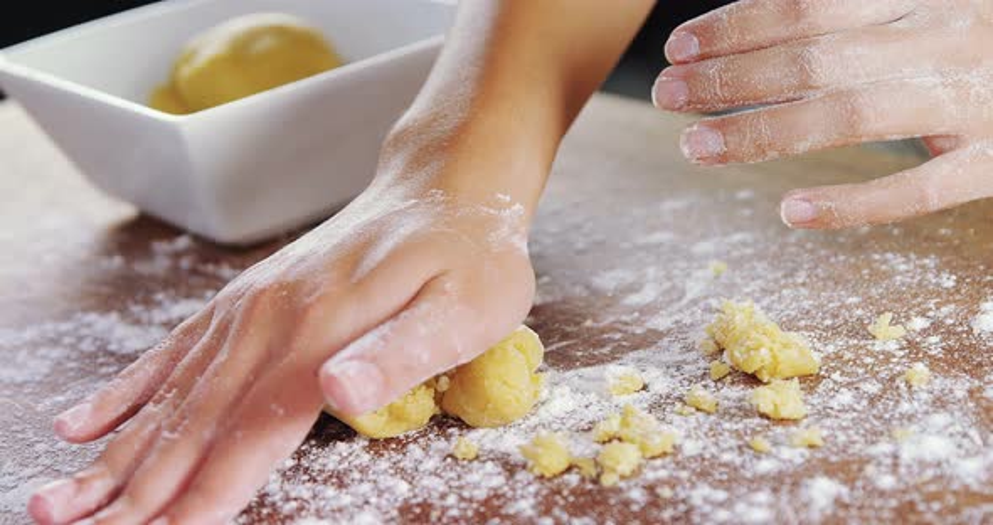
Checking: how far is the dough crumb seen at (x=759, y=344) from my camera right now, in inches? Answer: 22.1 inches.
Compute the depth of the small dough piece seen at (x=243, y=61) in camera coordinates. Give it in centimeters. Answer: 71.4 centimeters.
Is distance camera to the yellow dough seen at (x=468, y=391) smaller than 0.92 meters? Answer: Yes.
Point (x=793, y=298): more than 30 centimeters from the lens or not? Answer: Yes.
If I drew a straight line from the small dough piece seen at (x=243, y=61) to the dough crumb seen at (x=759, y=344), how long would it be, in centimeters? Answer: 26.0 centimeters.
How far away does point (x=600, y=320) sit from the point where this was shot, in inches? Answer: 24.4 inches.
